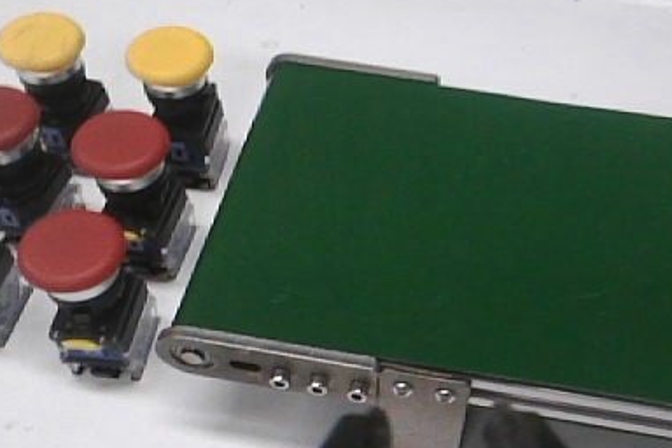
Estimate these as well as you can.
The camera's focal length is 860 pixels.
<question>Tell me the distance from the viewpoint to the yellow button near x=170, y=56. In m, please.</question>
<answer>Roughly 0.388 meters</answer>
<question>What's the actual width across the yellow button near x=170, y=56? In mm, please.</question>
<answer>Roughly 38 millimeters</answer>
